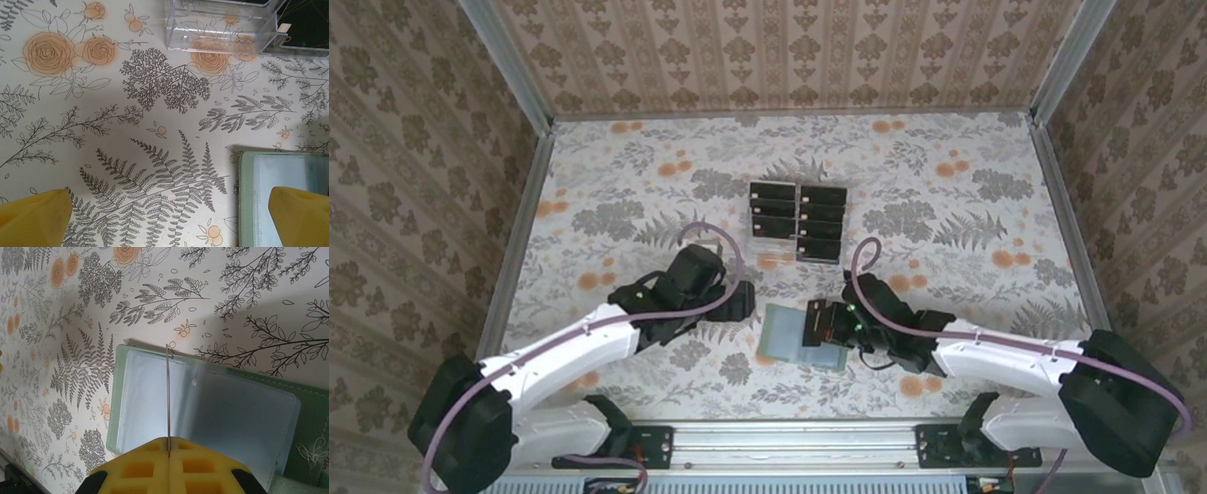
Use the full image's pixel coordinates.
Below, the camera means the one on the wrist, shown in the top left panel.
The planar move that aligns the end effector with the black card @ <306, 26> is 13.3 centimetres to the right and 7.3 centimetres up.
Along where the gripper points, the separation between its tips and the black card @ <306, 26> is 14.5 centimetres.
